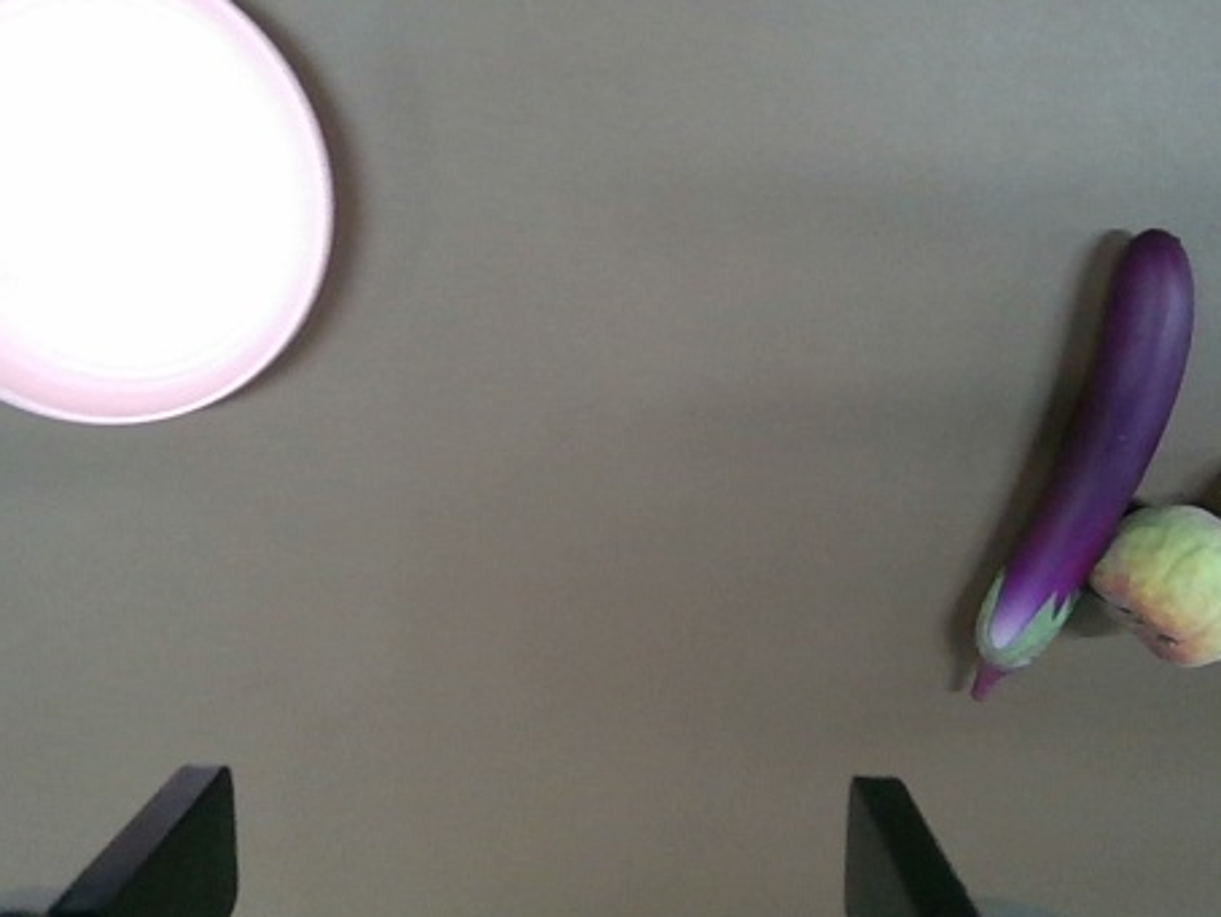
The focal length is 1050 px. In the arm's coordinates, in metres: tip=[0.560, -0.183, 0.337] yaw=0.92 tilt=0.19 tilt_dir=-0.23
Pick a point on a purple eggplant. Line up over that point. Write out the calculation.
Purple eggplant: at (1122, 415)
Where the gripper would land: (526, 385)
Error right in the picture: about 0.279 m
Error up in the picture: about -0.018 m
Picture right, in the arm's axes = (cos(yaw), sin(yaw)) = (cos(0.92), sin(0.92)) = (0.606, 0.796)
Picture up, in the arm's axes = (-sin(yaw), cos(yaw)) = (-0.796, 0.606)
Move = error right * picture right + error up * picture up = 0.279 * (0.606, 0.796) + (-0.018) * (-0.796, 0.606) = (0.183, 0.211) m
New position = tip + move = (0.560, -0.183) + (0.183, 0.211) = (0.743, 0.028) m
Length of the move = sqrt(0.183^2 + 0.211^2) = 0.279 m
Already lined up (within 0.02 m)? 0.279 >= 0.02, so no
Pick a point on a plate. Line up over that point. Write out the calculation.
Plate: at (82, 162)
Where the gripper would land: (526, 385)
Error right in the picture: about -0.186 m
Error up in the picture: about 0.107 m
Picture right, in the arm's axes = (cos(yaw), sin(yaw)) = (cos(0.92), sin(0.92)) = (0.606, 0.796)
Picture up, in the arm's axes = (-sin(yaw), cos(yaw)) = (-0.796, 0.606)
Move = error right * picture right + error up * picture up = -0.186 * (0.606, 0.796) + 0.107 * (-0.796, 0.606) = (-0.198, -0.083) m
New position = tip + move = (0.560, -0.183) + (-0.198, -0.083) = (0.362, -0.266) m
Length of the move = sqrt((-0.198)^2 + (-0.083)^2) = 0.215 m
Already lined up (within 0.02 m)? 0.215 >= 0.02, so no
